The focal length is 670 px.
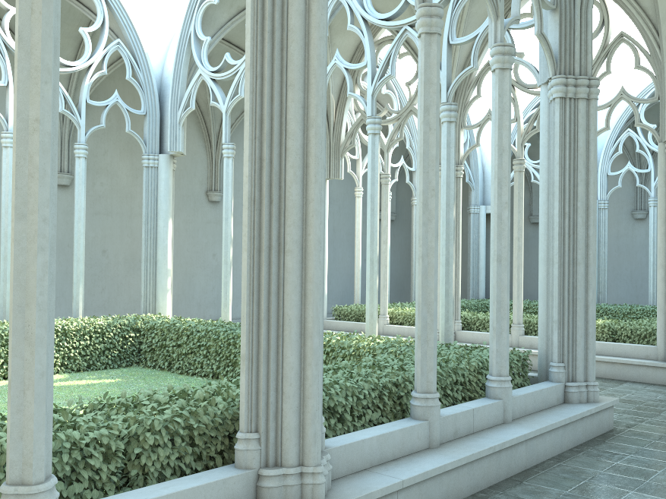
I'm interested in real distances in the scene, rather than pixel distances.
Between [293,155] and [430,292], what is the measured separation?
78.1 inches

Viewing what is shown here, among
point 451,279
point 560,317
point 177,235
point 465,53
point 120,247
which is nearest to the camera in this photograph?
point 560,317

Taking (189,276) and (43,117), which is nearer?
(43,117)

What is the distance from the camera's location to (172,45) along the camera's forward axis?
570 inches

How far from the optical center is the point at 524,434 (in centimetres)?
607

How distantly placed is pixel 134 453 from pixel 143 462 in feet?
0.38

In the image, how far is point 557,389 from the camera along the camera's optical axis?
7410mm

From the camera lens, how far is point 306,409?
4.21m

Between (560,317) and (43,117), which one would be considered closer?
(43,117)

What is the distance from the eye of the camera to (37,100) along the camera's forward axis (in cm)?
317

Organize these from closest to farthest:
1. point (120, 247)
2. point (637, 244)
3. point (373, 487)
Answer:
point (373, 487), point (120, 247), point (637, 244)

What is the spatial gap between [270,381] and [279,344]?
24 centimetres

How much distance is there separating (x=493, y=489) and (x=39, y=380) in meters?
3.92

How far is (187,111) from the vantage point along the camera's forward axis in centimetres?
1286

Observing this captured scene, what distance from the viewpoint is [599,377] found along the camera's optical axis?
1171 centimetres

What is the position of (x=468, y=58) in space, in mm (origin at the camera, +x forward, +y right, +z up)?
(14056, 2828, 3962)

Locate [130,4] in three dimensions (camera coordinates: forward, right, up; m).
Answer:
(14.89, -4.43, 5.36)

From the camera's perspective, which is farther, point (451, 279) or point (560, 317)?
point (451, 279)

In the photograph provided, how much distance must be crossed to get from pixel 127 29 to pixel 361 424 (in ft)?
33.9

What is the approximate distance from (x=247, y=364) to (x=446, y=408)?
8.26 feet

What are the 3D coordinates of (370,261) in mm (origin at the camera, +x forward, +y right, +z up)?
(9788, 553, -178)

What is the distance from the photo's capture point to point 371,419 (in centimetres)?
561

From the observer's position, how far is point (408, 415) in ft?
19.8
